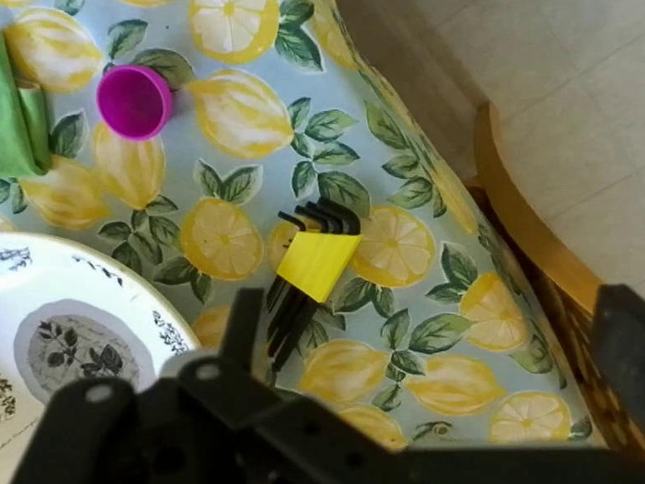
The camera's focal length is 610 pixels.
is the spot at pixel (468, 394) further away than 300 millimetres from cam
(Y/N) Y
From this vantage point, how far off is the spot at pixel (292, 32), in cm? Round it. 47 centimetres
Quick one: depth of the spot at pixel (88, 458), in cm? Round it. 9 centimetres
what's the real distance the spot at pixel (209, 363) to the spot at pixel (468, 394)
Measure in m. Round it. 0.50 metres
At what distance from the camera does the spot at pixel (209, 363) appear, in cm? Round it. 12 centimetres
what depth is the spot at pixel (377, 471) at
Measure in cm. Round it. 8 centimetres
